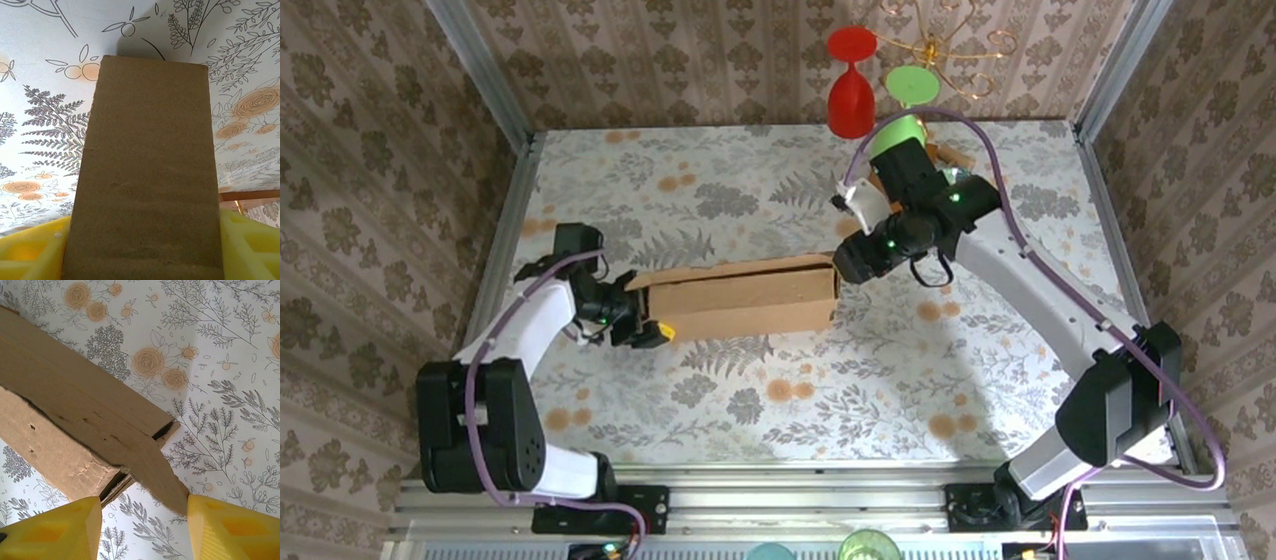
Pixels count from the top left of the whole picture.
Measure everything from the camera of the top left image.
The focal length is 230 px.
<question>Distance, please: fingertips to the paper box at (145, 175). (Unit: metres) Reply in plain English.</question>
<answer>That's about 0.024 m.</answer>
